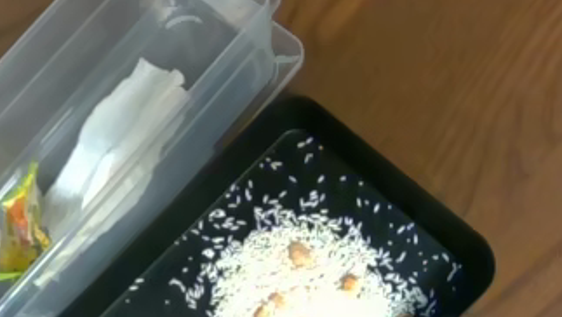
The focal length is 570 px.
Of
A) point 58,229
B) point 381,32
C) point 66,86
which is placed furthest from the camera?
point 381,32

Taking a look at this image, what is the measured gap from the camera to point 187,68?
0.469m

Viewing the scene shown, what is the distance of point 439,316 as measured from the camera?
390 mm

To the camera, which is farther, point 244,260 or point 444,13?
point 444,13

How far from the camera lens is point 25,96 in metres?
0.408

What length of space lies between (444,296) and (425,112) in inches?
5.38

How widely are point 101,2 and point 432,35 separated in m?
0.255

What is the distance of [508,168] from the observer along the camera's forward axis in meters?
0.425

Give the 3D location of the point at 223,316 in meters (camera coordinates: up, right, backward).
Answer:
(-0.114, -0.042, -0.402)

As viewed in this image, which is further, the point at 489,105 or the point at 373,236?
the point at 489,105

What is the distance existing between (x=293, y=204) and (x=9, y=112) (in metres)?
0.225

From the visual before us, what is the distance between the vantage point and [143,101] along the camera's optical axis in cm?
44.5

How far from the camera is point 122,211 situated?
37.6 centimetres

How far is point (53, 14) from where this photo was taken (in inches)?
15.64

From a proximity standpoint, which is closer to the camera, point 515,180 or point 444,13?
point 515,180

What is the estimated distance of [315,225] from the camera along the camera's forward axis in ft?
1.375

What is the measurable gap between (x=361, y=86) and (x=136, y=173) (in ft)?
0.634

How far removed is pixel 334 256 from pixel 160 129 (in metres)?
0.154

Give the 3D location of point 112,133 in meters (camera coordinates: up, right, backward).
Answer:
(0.020, -0.134, -0.437)

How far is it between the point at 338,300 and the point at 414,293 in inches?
2.01

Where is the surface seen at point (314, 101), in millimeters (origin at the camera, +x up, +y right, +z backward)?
(41, 23, -437)

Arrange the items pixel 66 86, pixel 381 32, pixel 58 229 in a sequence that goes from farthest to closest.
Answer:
pixel 381 32 > pixel 66 86 > pixel 58 229

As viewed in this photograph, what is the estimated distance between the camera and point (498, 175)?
424 mm
